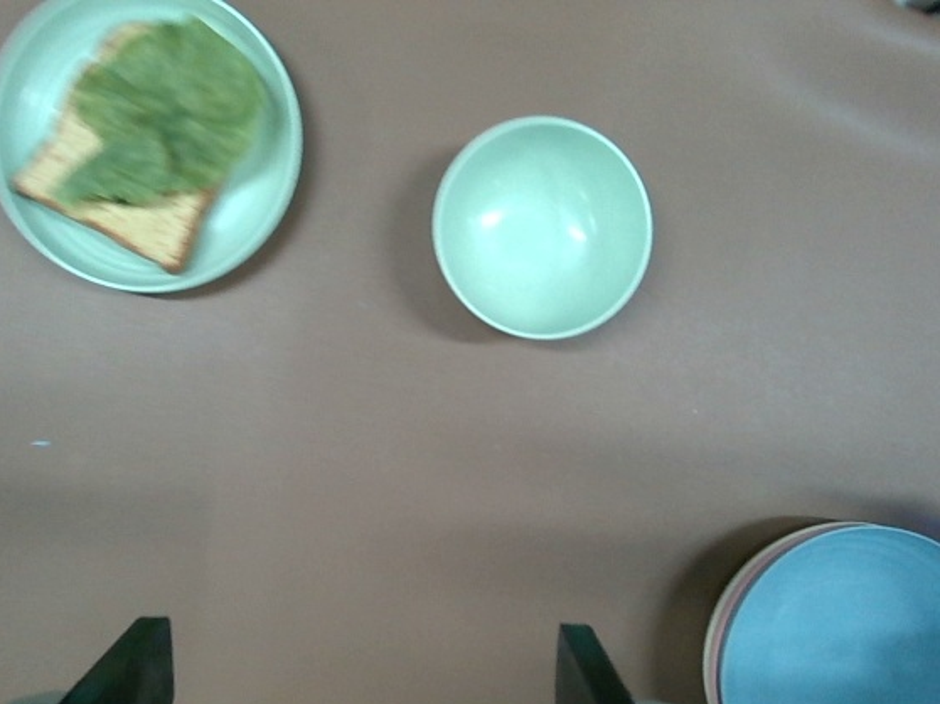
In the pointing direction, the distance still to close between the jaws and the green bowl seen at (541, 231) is 293 millimeters.
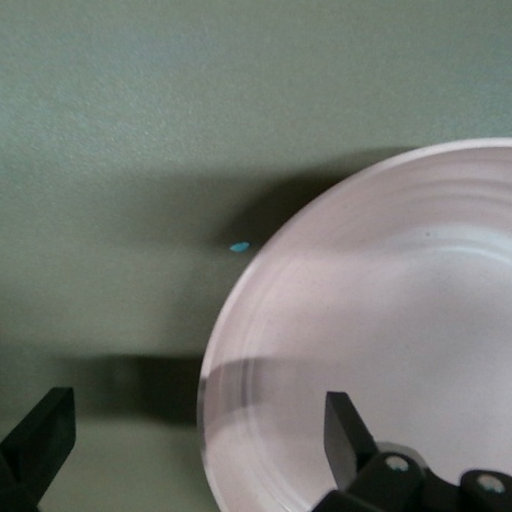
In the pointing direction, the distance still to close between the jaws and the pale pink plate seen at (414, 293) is 12 millimeters.
